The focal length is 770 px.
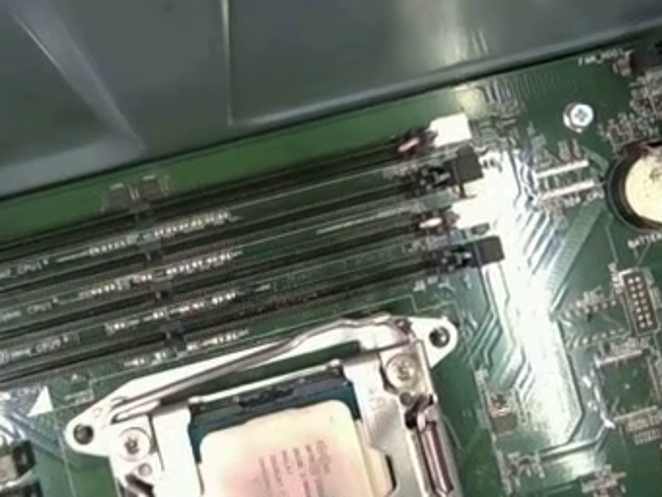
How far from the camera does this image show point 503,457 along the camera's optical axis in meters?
0.20

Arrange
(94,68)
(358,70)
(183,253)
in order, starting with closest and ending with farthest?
(94,68), (358,70), (183,253)

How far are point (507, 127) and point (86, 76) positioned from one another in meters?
0.12

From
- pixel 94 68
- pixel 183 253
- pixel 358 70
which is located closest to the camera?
pixel 94 68

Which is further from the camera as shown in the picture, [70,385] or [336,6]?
[70,385]

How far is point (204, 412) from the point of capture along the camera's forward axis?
19.1 centimetres

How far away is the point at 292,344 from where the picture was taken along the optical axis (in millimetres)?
196

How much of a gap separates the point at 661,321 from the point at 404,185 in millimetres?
78

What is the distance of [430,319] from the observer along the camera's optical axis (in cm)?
20.3

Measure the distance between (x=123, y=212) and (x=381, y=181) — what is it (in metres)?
0.07

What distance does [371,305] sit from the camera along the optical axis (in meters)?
0.20

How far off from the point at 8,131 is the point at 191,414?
83mm

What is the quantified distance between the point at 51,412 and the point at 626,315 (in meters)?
0.15

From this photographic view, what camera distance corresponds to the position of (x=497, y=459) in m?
0.20

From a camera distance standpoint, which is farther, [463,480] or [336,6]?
[463,480]

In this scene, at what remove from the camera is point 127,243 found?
0.634ft

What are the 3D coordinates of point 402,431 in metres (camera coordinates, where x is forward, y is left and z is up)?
(0.195, -0.018, -0.046)

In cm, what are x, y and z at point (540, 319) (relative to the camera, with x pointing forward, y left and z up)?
(20.8, -5.5, -1.9)

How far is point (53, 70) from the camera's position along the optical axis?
0.381 feet

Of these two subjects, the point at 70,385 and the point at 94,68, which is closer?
the point at 94,68

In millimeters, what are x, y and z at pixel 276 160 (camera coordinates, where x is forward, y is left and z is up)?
(199, 14, 23)

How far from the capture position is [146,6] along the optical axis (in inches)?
3.93
